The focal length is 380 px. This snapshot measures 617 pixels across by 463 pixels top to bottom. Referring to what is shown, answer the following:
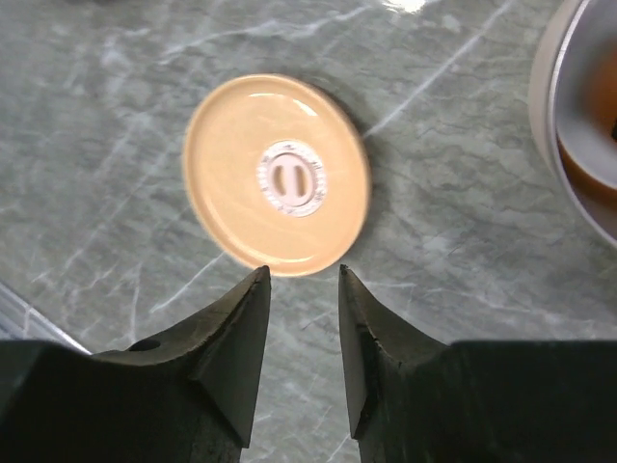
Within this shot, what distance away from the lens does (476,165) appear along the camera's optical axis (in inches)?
7.24

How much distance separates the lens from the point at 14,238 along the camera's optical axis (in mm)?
358

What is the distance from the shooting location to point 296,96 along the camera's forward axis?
0.624ft

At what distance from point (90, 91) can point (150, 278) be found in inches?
5.65

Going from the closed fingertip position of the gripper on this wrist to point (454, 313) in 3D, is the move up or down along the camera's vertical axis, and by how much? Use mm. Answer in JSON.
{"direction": "down", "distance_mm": 30}

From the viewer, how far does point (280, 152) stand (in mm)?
207

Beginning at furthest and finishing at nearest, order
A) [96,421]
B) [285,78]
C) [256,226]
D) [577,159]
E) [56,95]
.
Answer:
[56,95] > [256,226] > [285,78] > [577,159] > [96,421]

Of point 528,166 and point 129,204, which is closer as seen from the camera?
point 528,166

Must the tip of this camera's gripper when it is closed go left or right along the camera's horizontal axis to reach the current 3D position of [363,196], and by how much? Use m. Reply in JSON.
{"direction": "right", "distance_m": 0.030}

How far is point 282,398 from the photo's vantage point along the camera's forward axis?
30.0 centimetres

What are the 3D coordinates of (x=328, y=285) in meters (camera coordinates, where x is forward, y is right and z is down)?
(0.243, 0.008, 0.035)

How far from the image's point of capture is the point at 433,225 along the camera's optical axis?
20.3 cm

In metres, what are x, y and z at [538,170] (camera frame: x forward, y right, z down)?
(0.175, 0.103, -0.028)

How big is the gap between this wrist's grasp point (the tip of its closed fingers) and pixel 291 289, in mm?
109

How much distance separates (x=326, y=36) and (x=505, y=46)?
0.082m

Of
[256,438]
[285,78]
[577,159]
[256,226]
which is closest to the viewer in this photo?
[577,159]

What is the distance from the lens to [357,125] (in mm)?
198

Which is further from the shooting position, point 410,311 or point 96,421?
point 410,311

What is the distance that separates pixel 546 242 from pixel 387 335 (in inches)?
5.63

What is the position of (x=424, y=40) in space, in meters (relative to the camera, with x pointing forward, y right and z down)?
(0.172, 0.050, -0.086)

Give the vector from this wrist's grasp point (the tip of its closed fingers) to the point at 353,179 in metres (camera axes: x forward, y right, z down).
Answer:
(0.045, 0.025, -0.044)

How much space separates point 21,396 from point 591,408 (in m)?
0.047

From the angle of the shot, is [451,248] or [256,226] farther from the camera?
[256,226]

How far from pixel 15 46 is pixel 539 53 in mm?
327

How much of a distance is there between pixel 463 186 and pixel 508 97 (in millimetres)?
45

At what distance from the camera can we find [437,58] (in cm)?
17.3

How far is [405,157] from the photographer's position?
0.640ft
